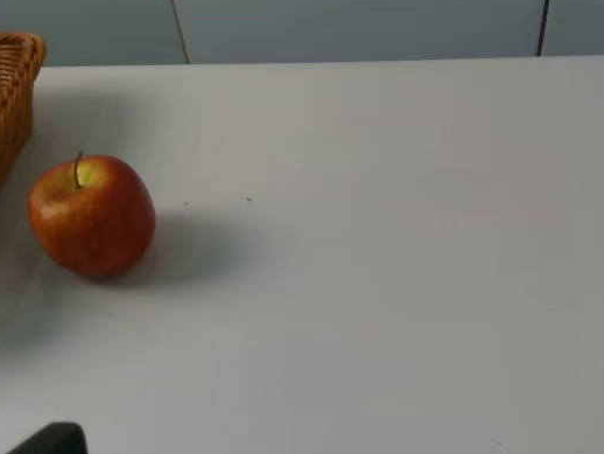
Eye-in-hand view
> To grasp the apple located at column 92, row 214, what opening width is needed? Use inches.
Somewhere near 3 inches.
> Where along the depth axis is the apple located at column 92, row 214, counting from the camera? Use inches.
That's 19 inches.
